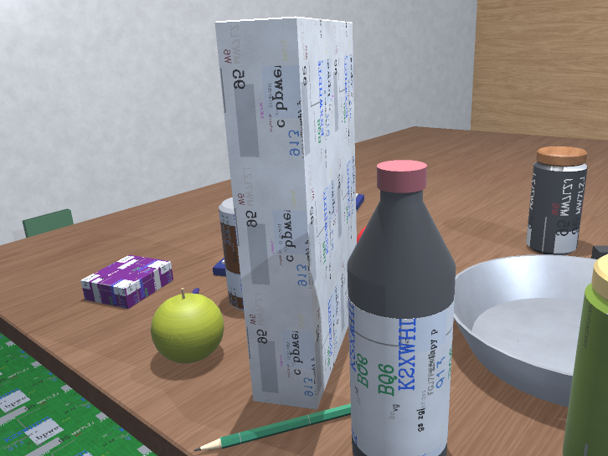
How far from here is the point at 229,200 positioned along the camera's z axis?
0.592m

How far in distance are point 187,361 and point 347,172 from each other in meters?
0.234

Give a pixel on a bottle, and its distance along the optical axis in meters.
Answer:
(400, 331), 0.318 meters

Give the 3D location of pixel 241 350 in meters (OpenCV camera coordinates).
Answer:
(-0.062, 0.122, 0.523)

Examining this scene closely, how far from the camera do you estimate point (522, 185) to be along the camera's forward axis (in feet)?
3.363

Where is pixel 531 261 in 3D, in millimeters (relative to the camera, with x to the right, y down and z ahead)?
(257, 38, 592)

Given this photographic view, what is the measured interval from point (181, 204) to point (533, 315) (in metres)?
0.684

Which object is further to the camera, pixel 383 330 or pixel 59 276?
pixel 59 276

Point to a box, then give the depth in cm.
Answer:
(127,281), 62.8 cm

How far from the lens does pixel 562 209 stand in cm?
67.2

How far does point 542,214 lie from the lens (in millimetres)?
688

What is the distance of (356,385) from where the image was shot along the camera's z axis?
1.162ft

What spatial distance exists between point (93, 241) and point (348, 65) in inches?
21.40

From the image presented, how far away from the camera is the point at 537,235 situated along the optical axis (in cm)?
70.1

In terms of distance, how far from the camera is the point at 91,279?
2.094ft

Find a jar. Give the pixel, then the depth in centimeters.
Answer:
(556,200), 67.1 centimeters

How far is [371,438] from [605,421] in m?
0.145

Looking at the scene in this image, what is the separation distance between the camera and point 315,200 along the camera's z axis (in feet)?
1.306

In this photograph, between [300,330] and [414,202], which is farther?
[300,330]

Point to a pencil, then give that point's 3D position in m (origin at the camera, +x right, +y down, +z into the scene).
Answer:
(277, 427), at (-0.020, 0.154, 0.406)

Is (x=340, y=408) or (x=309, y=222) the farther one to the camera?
(x=340, y=408)
